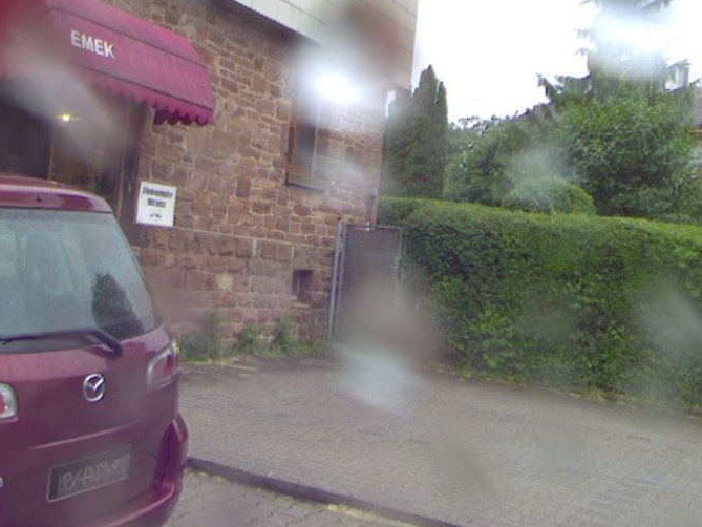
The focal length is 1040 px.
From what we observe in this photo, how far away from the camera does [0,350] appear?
2.99 meters

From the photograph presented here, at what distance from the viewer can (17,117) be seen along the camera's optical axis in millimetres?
8921

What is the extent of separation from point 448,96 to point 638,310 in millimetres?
28762

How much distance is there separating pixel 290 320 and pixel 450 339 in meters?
2.04

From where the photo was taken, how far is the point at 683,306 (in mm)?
12173

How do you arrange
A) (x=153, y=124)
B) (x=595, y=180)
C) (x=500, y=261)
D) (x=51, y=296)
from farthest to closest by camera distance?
(x=595, y=180), (x=500, y=261), (x=153, y=124), (x=51, y=296)

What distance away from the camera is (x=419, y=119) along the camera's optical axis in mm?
39974

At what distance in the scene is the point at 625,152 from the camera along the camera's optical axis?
718 inches

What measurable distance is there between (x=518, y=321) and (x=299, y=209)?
310cm

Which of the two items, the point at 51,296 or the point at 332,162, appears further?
the point at 332,162

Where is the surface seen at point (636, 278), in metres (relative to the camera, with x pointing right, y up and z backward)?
(3.30, -0.17, -12.31)

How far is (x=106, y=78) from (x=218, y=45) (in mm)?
3103

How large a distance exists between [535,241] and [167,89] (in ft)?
18.0

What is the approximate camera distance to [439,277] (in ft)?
43.9

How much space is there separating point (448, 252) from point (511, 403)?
8.95ft

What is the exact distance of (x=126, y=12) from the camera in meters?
9.94

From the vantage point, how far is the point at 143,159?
10.4 metres

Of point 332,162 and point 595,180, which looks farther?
point 595,180

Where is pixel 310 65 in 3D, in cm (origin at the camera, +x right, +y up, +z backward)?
(-54, 245, -1333)

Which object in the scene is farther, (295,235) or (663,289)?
(295,235)

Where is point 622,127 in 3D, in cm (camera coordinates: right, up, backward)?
(481, 232, -1879)

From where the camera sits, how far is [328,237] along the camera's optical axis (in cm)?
1433

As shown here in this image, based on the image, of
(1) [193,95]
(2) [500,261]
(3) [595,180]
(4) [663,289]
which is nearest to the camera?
(1) [193,95]
